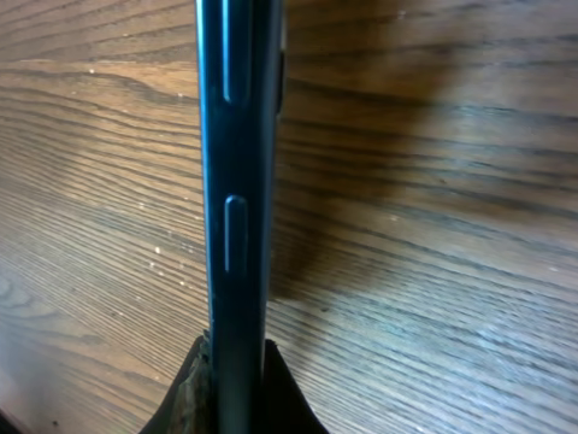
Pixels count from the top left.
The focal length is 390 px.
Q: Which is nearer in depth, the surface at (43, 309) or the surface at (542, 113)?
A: the surface at (542, 113)
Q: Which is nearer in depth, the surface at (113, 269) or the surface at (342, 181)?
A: the surface at (342, 181)
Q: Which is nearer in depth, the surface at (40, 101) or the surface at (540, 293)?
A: the surface at (540, 293)
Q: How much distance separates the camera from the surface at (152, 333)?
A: 206 mm
